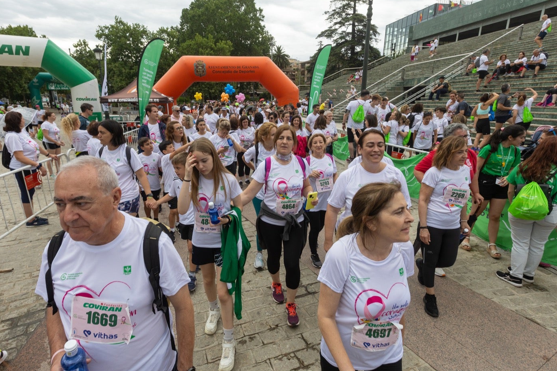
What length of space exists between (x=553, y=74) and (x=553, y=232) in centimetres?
1197

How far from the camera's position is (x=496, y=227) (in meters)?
4.61

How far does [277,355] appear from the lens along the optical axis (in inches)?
104

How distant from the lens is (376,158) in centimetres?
276

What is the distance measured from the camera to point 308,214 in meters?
3.97

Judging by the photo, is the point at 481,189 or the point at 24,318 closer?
the point at 24,318

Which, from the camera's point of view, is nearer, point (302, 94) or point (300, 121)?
point (300, 121)

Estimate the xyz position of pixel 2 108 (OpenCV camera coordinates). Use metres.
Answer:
(-17.09, -4.75, 16.87)

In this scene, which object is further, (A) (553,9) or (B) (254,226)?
(A) (553,9)

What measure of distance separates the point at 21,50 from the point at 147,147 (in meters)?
10.4

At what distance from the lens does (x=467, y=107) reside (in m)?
9.91

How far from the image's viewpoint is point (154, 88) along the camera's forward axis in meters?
17.7

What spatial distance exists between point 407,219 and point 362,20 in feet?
167

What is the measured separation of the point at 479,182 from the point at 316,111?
5.91 m

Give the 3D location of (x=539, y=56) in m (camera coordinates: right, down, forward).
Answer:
(10.68, -5.31, 12.56)

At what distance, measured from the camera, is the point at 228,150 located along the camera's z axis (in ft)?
19.5

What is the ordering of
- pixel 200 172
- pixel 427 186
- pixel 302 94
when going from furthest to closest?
pixel 302 94 > pixel 427 186 > pixel 200 172

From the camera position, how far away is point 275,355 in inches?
104

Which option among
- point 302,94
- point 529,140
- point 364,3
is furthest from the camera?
point 364,3

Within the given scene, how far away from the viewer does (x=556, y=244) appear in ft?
13.3

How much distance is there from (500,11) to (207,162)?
3739 cm

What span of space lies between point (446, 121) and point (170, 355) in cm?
953

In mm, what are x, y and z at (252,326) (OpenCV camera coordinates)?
(-280, 1454, 2997)
